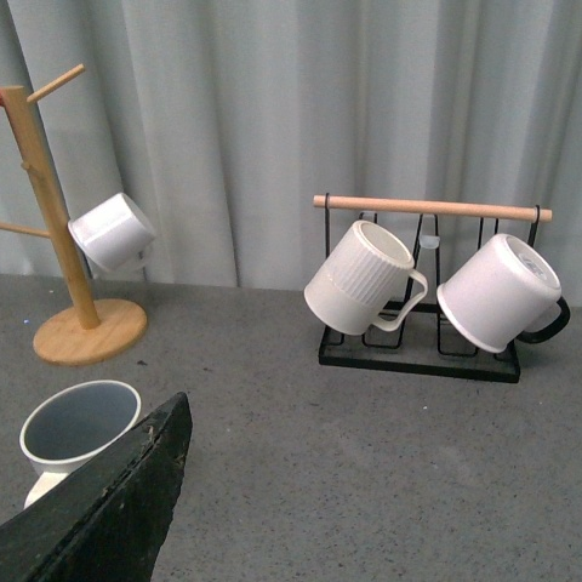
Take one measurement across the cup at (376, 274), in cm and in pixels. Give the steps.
True span ~ 11.2 cm
Endpoints: (336, 329), (401, 243)
Apparent span = sqrt((401 - 336)**2 + (329 - 243)**2) = 108 px
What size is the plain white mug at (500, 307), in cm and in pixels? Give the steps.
True span ~ 11.2 cm
Endpoints: (467, 339), (547, 263)
Apparent span = sqrt((547 - 467)**2 + (339 - 263)**2) = 110 px
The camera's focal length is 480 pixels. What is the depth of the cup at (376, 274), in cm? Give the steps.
Distance = focal length * true span / apparent span = 480 * 11.2 / 108 = 49.8 cm
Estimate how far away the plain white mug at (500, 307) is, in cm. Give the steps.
Distance = focal length * true span / apparent span = 480 * 11.2 / 110 = 48.9 cm
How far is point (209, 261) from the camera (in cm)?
69.7
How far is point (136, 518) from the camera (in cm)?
7.7
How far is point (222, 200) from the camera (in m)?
0.648
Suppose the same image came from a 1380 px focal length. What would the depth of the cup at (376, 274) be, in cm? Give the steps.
Distance = focal length * true span / apparent span = 1380 * 11.2 / 108 = 143.1 cm
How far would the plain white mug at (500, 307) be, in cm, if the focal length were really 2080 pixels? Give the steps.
Distance = focal length * true span / apparent span = 2080 * 11.2 / 110 = 211.8 cm
